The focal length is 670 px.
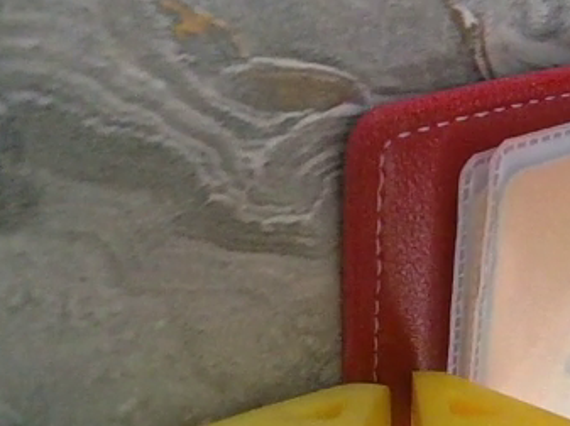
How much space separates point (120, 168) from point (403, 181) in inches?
1.25

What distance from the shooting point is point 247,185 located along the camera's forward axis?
0.231 feet

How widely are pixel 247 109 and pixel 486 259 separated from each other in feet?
0.124

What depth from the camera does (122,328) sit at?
0.070 metres

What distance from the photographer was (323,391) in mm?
85

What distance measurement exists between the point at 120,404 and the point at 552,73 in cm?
6.5

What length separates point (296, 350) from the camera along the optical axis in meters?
0.083

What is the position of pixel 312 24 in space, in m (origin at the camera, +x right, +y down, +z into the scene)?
(0.003, -0.019, 0.067)

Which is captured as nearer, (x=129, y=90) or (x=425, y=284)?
(x=129, y=90)

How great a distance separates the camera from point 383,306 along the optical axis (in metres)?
0.083

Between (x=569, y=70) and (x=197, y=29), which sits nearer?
(x=197, y=29)

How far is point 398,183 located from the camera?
0.252 feet

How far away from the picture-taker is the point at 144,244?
67mm

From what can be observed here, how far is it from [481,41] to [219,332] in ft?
0.154

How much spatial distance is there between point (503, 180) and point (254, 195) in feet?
0.103

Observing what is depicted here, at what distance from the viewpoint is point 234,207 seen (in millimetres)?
71

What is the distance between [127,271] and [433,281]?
0.038 m

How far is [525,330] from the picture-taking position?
9.1 cm

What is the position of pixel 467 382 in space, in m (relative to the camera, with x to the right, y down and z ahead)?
(0.023, 0.022, 0.084)

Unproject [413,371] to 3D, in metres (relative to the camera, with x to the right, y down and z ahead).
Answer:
(0.017, 0.021, 0.088)

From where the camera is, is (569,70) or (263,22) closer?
(263,22)
